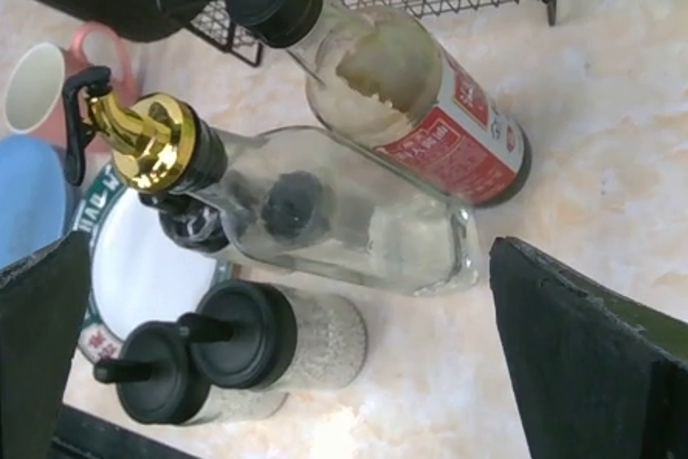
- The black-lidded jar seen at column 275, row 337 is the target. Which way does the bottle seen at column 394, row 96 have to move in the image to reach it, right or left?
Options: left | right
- left
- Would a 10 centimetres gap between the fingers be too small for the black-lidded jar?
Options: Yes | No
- No
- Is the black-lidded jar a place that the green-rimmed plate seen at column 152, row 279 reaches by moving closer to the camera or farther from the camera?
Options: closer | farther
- closer
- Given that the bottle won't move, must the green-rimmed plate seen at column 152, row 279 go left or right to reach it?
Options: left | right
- right
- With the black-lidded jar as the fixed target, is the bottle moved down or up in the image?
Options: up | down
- down
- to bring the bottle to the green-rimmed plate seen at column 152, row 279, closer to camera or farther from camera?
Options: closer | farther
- farther
